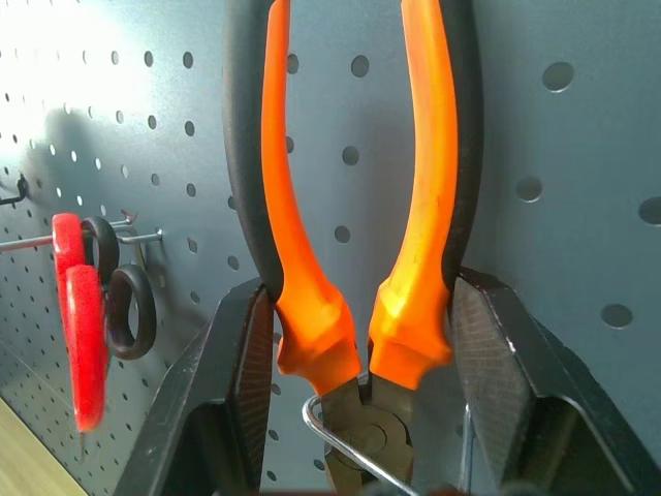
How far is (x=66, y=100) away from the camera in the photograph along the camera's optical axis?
20.8 centimetres

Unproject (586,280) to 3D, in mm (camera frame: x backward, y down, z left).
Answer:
(-97, 8, -63)

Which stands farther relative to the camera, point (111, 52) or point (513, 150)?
point (111, 52)

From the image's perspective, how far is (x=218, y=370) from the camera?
66 millimetres

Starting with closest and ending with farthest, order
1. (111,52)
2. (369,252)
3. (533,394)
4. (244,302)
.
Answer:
1. (533,394)
2. (244,302)
3. (369,252)
4. (111,52)

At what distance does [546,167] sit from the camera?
9.5 centimetres

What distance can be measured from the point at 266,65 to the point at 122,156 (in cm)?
14.7

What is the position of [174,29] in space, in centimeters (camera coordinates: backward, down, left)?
(-15.0, -8.2, 5.6)

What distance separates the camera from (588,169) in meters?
0.092

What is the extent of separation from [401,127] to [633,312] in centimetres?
7.3

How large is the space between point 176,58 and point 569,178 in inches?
5.50

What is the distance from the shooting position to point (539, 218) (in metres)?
0.098

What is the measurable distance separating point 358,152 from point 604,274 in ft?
0.233

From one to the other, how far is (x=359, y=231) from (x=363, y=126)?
32 millimetres

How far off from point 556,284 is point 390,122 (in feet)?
0.197

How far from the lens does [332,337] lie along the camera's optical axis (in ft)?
0.294

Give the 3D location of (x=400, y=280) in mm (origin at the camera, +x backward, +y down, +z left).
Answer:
(-91, 7, -17)

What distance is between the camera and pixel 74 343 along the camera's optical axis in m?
0.154

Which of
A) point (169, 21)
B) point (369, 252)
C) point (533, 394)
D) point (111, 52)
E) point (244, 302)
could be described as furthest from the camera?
point (111, 52)

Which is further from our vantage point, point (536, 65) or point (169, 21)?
point (169, 21)

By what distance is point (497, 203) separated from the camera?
0.102 metres

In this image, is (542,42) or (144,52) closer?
(542,42)

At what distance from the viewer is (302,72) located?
0.413 feet
